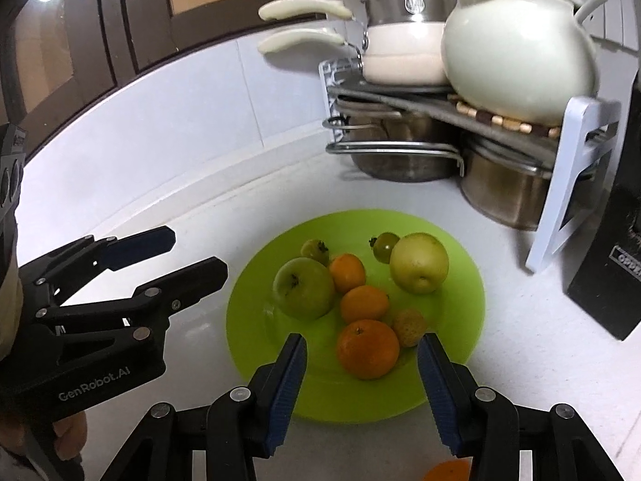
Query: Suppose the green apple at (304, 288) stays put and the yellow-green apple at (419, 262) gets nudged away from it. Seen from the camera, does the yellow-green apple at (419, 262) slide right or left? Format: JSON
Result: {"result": "right"}
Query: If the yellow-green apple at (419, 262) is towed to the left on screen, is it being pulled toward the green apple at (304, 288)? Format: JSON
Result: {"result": "yes"}
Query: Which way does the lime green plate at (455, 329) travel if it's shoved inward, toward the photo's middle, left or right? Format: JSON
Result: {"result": "left"}
